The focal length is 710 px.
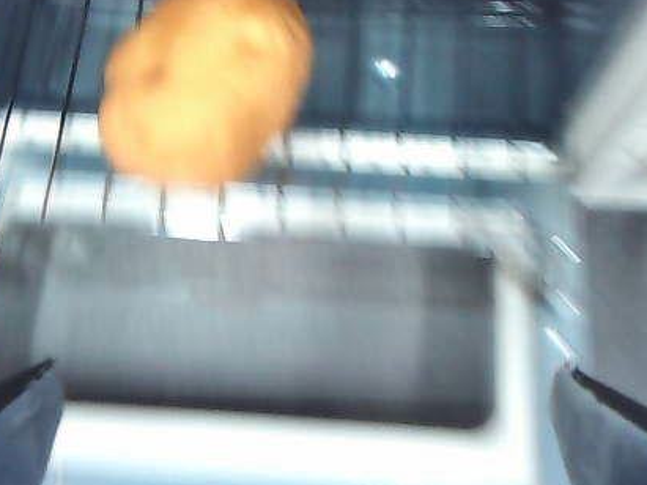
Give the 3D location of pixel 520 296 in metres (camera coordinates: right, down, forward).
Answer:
(0.096, 0.027, 0.349)

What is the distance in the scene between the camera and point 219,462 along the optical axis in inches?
12.64

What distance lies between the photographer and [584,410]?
0.095m

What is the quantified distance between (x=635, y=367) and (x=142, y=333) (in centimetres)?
23.5

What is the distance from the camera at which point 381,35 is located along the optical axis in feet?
1.116

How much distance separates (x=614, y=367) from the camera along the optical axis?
0.339 metres

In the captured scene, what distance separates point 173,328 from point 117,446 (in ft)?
0.819

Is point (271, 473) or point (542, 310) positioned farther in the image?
point (542, 310)

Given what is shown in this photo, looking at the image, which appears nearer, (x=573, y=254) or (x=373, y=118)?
(x=373, y=118)

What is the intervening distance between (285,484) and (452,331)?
0.106 metres

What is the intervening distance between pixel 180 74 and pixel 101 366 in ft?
0.528

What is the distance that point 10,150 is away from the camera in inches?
12.92

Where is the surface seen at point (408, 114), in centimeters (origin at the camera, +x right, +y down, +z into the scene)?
(3.9, -5.9, 32.4)

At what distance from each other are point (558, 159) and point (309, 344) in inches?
5.58

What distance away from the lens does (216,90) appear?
237mm

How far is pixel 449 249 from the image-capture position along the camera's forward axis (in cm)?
35.6

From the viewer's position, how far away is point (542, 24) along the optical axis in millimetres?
330

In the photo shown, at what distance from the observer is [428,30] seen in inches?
13.34

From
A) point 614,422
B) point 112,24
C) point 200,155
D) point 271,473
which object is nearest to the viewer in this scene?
point 614,422

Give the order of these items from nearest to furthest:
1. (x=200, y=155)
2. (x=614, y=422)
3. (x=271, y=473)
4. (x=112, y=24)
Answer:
(x=614, y=422) < (x=200, y=155) < (x=271, y=473) < (x=112, y=24)

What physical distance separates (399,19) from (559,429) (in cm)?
27.4

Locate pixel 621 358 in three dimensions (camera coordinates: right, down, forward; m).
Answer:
(0.142, 0.055, 0.340)
